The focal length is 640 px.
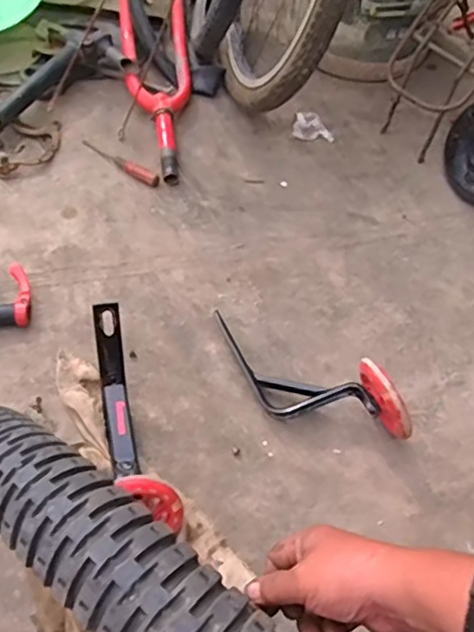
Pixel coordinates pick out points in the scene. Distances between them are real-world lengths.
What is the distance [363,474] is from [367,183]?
0.486 meters

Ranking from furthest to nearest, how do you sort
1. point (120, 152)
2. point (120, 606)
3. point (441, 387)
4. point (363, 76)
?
point (363, 76) > point (120, 152) > point (441, 387) > point (120, 606)

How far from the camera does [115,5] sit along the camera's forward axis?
116.0cm

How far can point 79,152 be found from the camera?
102.2 centimetres

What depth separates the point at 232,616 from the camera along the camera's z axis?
0.251m

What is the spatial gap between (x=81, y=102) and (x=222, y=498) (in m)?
0.692

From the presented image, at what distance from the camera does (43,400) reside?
2.640ft

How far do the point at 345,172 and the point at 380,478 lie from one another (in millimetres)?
508

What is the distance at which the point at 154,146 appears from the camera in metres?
1.040

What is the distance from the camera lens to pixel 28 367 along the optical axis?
830 millimetres

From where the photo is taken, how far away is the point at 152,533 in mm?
271

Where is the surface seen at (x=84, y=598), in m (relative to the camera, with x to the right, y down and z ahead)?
(-0.063, 0.117, 0.256)

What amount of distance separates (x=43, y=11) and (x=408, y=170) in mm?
697

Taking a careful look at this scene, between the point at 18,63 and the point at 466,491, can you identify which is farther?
the point at 18,63

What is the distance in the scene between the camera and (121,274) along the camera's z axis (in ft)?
3.010

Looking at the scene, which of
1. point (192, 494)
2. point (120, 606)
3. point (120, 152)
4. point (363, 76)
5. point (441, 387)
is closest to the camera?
point (120, 606)

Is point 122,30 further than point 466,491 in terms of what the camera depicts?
Yes

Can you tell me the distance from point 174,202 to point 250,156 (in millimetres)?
162

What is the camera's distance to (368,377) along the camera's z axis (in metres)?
0.786

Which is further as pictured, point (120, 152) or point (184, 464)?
point (120, 152)

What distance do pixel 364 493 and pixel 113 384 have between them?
0.340m

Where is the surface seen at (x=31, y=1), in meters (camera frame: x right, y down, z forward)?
(-0.340, -0.520, 1.079)

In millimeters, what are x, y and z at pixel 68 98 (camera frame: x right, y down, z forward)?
(-279, -360, 1073)
